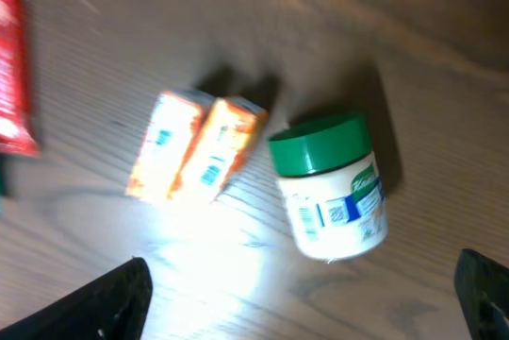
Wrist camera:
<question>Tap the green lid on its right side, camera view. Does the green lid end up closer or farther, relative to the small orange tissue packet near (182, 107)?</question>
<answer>closer</answer>
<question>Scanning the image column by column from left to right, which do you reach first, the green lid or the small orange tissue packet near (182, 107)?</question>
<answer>the small orange tissue packet</answer>
